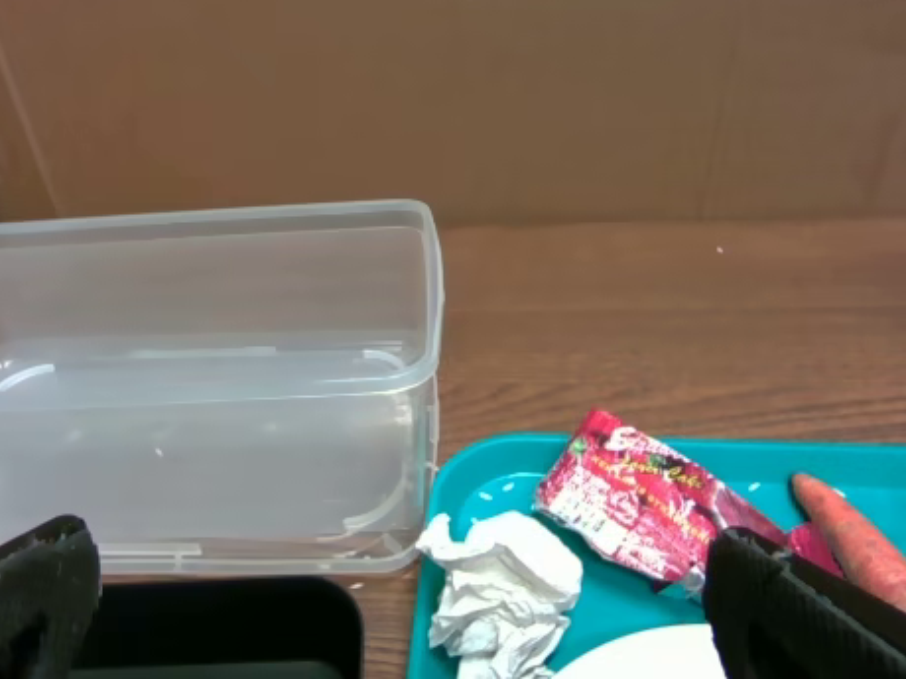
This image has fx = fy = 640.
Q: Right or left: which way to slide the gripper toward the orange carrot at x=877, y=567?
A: Looks like right.
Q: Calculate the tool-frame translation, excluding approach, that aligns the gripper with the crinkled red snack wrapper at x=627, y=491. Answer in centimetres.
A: Move the gripper 10 cm right and 12 cm down.
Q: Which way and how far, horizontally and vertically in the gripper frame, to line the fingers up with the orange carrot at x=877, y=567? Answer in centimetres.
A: In gripper coordinates, pointing the fingers straight at the orange carrot at x=877, y=567 calls for a shift of 19 cm right and 12 cm down.
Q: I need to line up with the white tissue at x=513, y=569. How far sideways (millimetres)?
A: Approximately 43 mm right.
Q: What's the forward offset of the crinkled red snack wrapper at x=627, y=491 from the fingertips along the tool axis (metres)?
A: 0.16 m.
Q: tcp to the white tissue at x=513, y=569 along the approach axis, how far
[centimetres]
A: The white tissue at x=513, y=569 is 11 cm ahead.
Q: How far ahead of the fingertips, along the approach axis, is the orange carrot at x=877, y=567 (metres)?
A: Something like 0.11 m.
